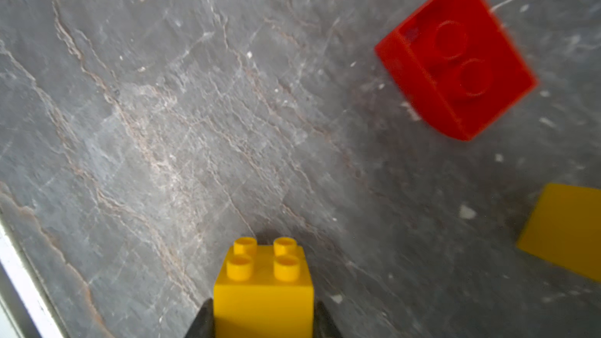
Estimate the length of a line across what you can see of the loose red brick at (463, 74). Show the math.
Actual size: about 4.7 cm
Edges: (417, 9), (496, 119)
Size in pixels = sqrt((496 - 417)^2 + (119 - 9)^2) = 135 px
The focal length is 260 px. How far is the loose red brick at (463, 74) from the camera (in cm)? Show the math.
Distance = focal length * actual size / size in pixels = 260 * 4.7 / 135 = 9.1 cm
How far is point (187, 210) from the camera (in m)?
0.12
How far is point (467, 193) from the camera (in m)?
0.12
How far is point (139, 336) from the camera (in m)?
0.12
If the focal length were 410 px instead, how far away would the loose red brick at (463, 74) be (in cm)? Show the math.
Distance = focal length * actual size / size in pixels = 410 * 4.7 / 135 = 14.3 cm
